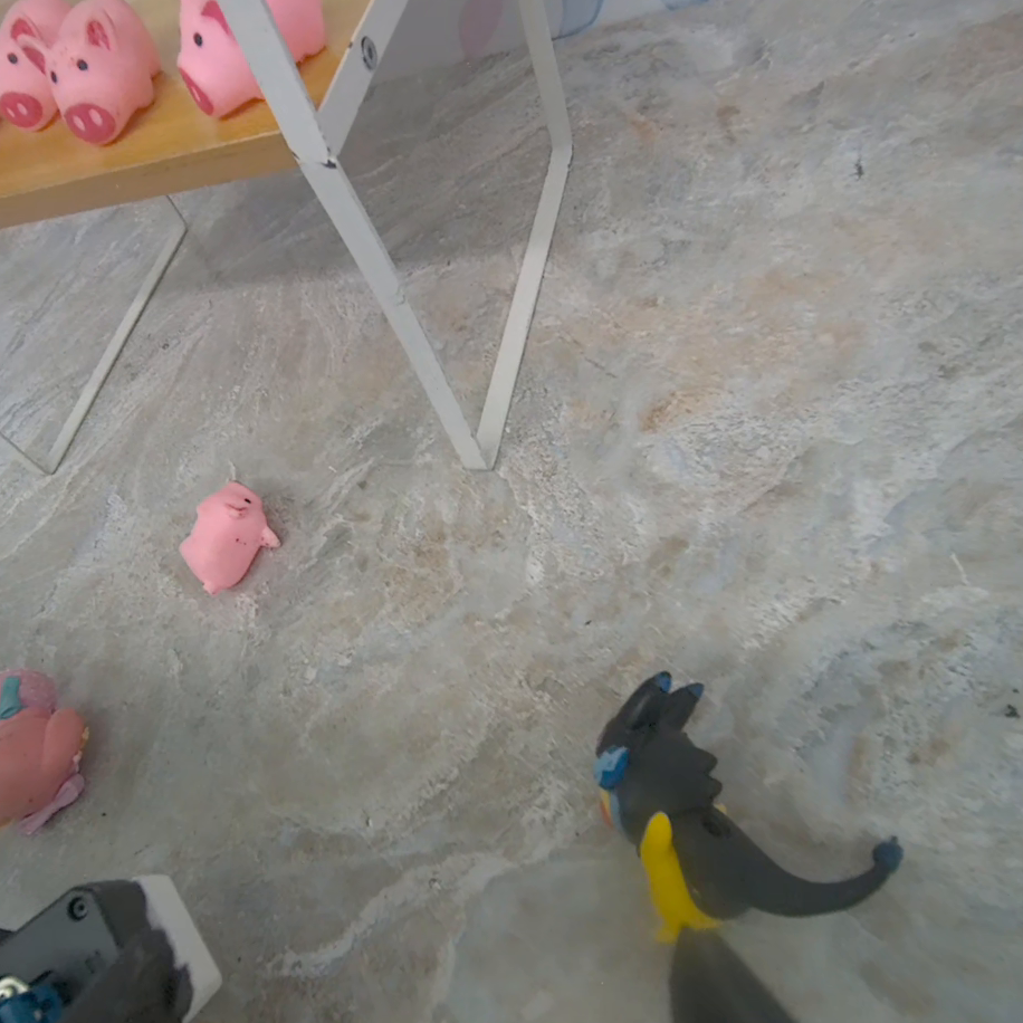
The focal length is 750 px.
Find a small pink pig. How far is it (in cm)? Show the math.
Position in the image: (231, 532)
Endpoints: (188, 565), (262, 511)
Size in the image = √((262 − 188)² + (565 − 511)²) = 92 px
Real size ≈ 4.0 cm
Distance from the camera = focal length × real size ÷ size in the image = 750 × 4.0 ÷ 92 = 32.6 cm
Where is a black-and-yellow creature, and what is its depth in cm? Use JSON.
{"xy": [708, 871], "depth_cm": 19.5}
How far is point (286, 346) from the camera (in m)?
0.431
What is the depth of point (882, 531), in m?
0.258
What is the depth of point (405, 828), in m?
0.269
